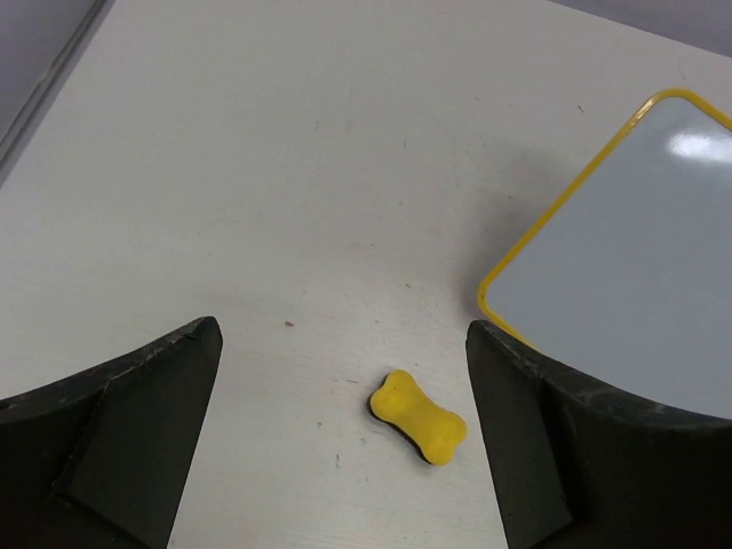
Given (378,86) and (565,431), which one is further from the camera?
(378,86)

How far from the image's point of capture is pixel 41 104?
40.5cm

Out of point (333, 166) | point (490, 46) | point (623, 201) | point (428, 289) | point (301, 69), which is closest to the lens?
point (623, 201)

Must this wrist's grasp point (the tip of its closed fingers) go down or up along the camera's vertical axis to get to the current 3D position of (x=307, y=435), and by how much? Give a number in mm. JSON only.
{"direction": "down", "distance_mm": 99}

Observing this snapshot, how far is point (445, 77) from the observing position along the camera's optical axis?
1.603 feet

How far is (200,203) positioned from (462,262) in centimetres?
23.7

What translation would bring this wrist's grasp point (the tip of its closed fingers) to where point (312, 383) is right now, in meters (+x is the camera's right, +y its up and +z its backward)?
(-0.029, -0.064, -0.196)

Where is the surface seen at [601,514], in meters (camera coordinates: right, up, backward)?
(0.038, -0.037, -0.070)

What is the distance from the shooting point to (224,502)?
307mm

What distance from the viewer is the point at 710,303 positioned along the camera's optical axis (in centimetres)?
32.0

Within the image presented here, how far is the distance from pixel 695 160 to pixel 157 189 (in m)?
0.416

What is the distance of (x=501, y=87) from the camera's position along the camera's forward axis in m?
0.497

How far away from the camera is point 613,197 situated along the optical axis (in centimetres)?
32.8

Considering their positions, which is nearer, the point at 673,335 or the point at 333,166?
the point at 673,335

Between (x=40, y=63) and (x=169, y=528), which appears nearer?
(x=169, y=528)

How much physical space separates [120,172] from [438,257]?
28.8 cm

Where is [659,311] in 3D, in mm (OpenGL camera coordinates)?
(224, -24, -330)

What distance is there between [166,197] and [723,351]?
450 millimetres

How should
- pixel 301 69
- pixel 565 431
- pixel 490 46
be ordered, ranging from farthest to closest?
1. pixel 490 46
2. pixel 301 69
3. pixel 565 431

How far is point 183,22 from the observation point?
17.98 inches

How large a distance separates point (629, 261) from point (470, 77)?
0.912 feet

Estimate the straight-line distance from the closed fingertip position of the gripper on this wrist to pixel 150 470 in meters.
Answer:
0.069

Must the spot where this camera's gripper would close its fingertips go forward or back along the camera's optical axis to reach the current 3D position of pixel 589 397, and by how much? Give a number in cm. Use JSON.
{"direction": "back", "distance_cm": 6.8}

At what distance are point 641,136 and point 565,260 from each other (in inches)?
3.96

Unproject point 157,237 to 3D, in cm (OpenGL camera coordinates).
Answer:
(-16.5, 3.4, -36.9)

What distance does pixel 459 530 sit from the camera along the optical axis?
32.4 cm

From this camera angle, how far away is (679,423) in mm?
62
